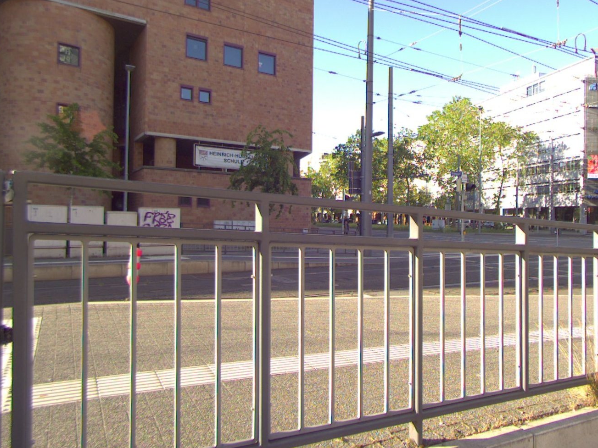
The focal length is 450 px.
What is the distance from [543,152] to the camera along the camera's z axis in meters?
70.4

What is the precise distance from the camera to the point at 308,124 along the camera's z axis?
113ft

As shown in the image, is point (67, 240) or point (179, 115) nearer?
point (67, 240)

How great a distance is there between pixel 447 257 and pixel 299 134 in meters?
20.4

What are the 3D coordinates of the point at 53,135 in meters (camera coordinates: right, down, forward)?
(-11.41, -3.99, 21.81)

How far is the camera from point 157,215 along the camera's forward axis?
44.9 ft

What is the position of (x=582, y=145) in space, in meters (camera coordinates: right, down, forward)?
(41.63, -11.09, 63.53)

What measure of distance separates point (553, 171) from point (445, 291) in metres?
71.6

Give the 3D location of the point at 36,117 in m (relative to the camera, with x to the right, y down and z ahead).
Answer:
(-14.44, -5.68, 25.85)

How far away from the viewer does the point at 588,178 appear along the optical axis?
63.5m

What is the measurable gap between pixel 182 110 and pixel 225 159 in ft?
13.6

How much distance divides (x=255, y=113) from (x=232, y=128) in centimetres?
207

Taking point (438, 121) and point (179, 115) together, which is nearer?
point (179, 115)

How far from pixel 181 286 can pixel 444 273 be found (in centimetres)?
609

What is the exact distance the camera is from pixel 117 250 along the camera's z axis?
520 inches

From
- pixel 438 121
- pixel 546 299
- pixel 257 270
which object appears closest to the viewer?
pixel 546 299

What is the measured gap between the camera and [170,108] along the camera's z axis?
95.8 ft

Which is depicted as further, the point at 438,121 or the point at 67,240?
the point at 438,121

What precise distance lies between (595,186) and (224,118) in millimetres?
56981

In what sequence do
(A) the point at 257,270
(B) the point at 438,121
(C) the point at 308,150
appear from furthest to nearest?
(B) the point at 438,121 > (C) the point at 308,150 > (A) the point at 257,270

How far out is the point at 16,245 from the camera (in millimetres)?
12058

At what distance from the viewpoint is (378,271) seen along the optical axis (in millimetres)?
11380

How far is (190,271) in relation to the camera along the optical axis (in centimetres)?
1127
